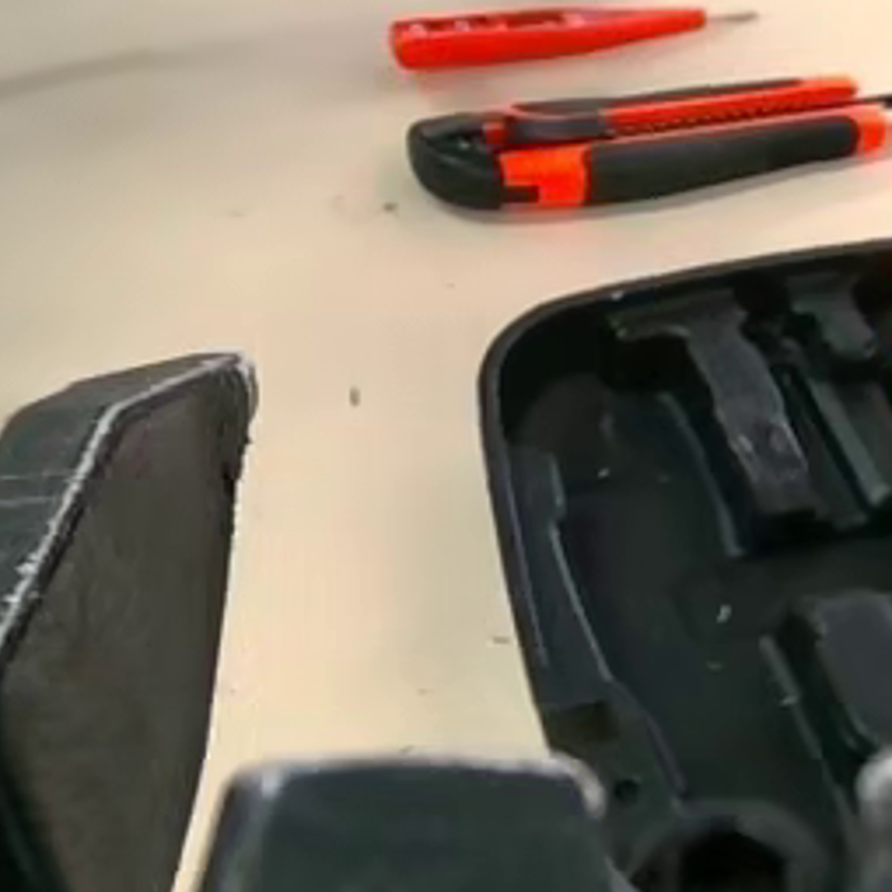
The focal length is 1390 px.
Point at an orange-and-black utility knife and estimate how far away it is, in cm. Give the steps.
Pixel: (554, 155)
Edges: (655, 96), (666, 193)
Apparent size = √((666 − 655)² + (193 − 96)²) = 98 px
True size ≈ 2.8 cm
Depth = focal length × true size / apparent size = 1390 × 2.8 / 98 = 39.7 cm
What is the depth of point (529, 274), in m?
0.36
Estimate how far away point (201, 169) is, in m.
0.39
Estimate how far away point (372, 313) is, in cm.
34.8
